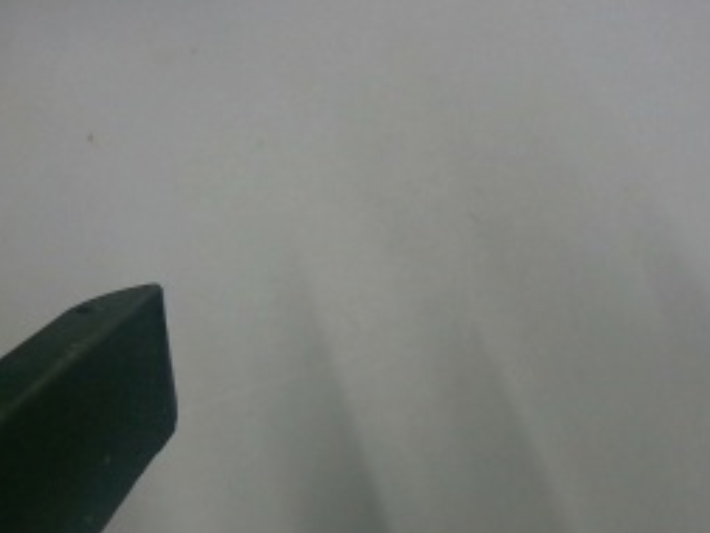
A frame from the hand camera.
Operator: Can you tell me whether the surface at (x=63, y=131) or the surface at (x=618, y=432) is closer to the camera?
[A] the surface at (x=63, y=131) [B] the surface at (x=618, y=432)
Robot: [B]
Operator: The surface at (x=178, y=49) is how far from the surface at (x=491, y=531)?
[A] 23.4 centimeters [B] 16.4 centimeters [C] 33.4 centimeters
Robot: [B]
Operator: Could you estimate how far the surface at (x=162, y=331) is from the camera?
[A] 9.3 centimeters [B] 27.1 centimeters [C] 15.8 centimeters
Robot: [A]
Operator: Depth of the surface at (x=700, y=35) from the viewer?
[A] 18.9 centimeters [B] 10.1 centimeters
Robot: [A]
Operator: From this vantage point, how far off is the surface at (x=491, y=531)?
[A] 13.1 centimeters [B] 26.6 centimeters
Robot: [A]
